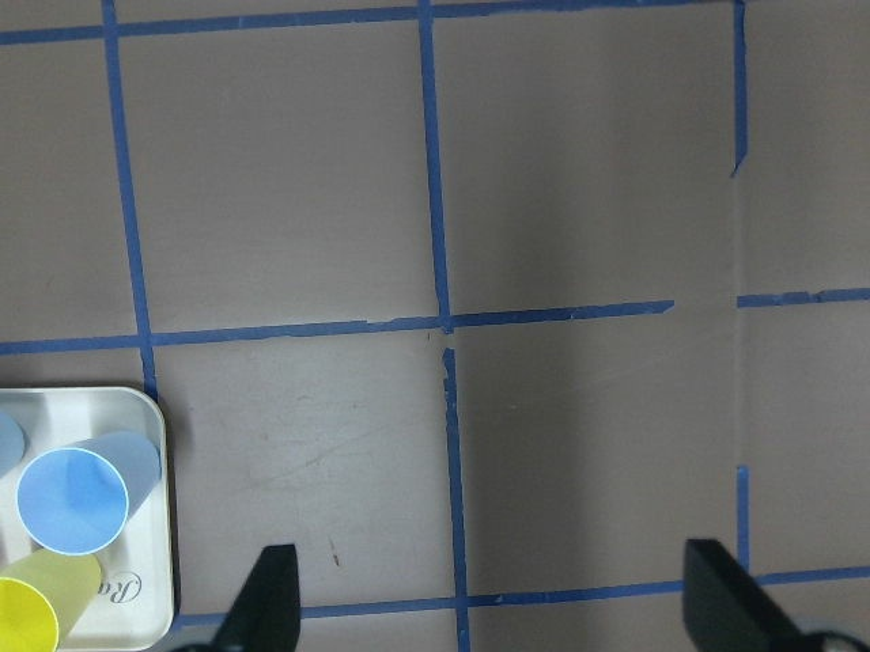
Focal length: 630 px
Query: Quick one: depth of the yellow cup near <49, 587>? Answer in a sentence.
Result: From the viewpoint of this photo, the yellow cup near <49, 587> is 443mm away.
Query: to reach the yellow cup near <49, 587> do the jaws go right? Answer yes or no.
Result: no
